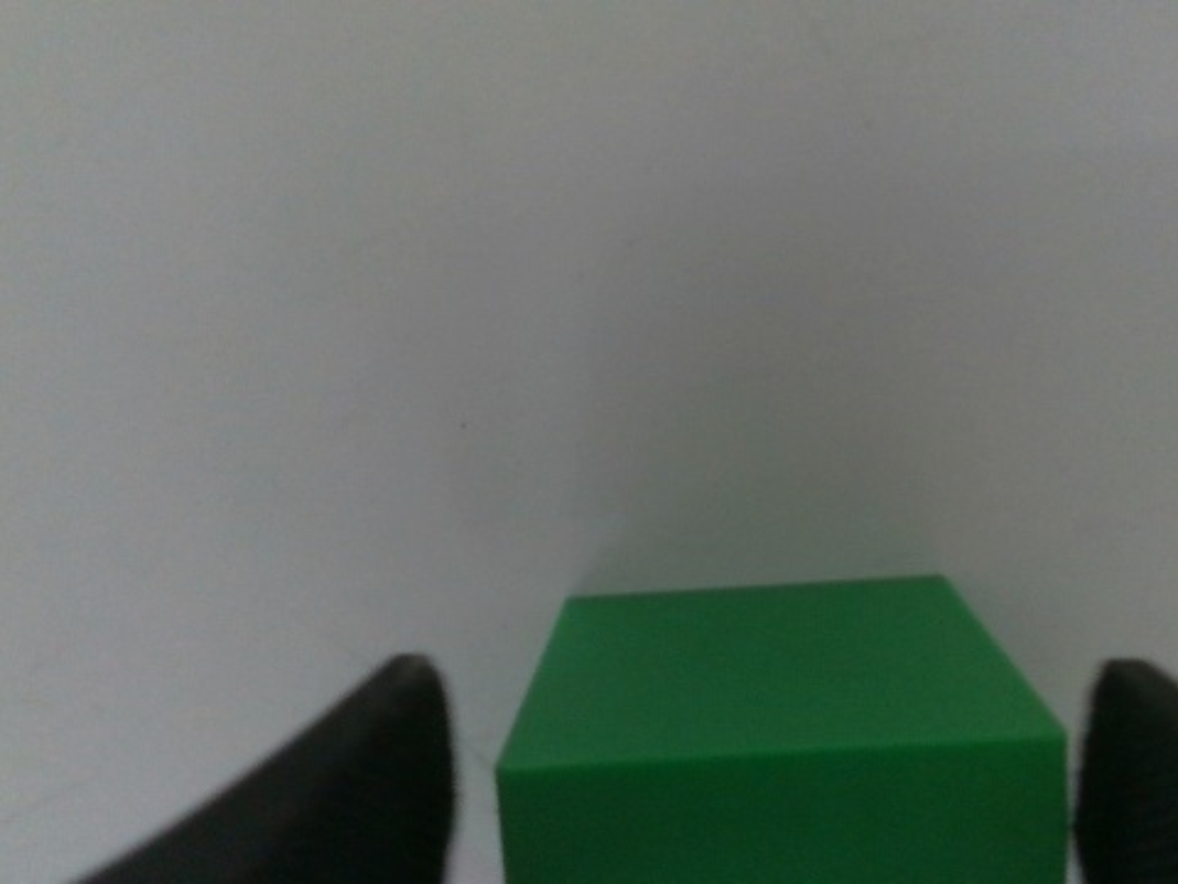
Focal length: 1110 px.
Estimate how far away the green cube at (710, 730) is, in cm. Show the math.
True size ~ 5.4 cm
Opposite edges: (514, 730), (1061, 730)
Apparent size = 1061 - 514 = 547 px
Distance = focal length * true size / apparent size = 1110 * 5.4 / 547 = 11.0 cm
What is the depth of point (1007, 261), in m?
0.149
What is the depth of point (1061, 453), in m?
0.153
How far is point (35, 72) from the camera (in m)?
0.143
